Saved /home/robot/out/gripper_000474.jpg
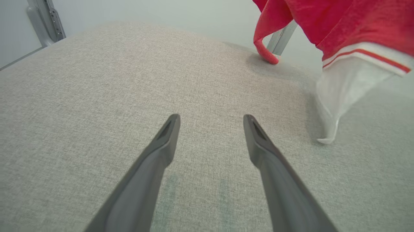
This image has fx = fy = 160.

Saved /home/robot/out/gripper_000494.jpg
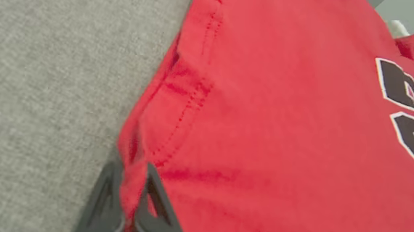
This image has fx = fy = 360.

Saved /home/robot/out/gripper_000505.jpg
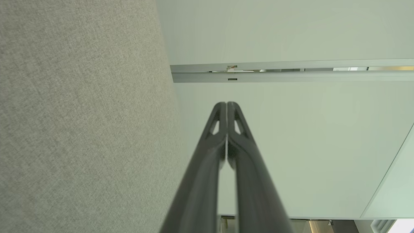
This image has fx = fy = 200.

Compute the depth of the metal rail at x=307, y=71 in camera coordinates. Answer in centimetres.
70.8
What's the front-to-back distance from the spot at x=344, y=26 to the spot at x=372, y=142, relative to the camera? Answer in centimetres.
23.5
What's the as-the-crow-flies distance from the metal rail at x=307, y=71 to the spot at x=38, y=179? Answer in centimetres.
77.3
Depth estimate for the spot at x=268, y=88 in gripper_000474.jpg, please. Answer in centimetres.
26.5
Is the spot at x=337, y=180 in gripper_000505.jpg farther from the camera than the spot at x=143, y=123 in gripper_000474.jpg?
Yes
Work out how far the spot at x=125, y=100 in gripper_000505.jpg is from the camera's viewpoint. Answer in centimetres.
26.4
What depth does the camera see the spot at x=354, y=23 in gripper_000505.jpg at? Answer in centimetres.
58.4
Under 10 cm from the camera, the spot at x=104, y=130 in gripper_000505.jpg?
No
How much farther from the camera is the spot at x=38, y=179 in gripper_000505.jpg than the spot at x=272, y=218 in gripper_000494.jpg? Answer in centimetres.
3.5
